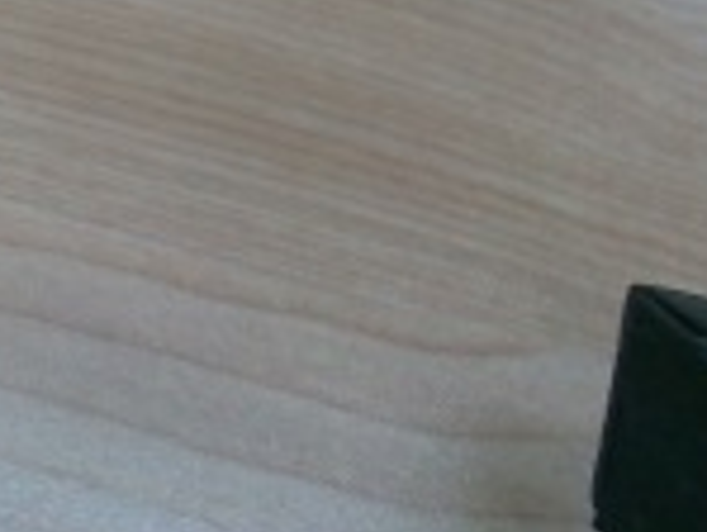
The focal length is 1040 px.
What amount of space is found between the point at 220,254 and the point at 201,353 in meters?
0.013

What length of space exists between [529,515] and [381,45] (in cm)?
6.4

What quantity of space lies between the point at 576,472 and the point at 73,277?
6.0 cm

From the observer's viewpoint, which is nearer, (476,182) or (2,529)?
(2,529)

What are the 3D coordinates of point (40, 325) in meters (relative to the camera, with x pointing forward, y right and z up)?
(0.117, -0.036, -0.007)

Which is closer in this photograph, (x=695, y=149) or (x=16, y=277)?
(x=16, y=277)

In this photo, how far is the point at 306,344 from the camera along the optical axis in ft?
0.398

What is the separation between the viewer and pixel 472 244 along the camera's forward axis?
0.131m

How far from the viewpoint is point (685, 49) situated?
150 mm

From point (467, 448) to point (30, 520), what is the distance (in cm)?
4.8

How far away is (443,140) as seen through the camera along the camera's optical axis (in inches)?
5.40

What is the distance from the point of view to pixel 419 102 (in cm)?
13.9

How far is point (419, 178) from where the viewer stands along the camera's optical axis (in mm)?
134

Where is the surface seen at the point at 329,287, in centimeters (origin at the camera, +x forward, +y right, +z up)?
(12.5, -0.3, -0.3)

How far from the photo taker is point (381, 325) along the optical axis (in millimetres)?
124

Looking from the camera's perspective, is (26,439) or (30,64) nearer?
(26,439)

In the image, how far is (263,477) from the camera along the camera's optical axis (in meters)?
0.114

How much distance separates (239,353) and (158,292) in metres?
0.012

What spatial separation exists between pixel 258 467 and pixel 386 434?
15mm

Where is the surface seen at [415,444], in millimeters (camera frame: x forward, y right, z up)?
(118, 6, -20)

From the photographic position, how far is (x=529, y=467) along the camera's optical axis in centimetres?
11.9
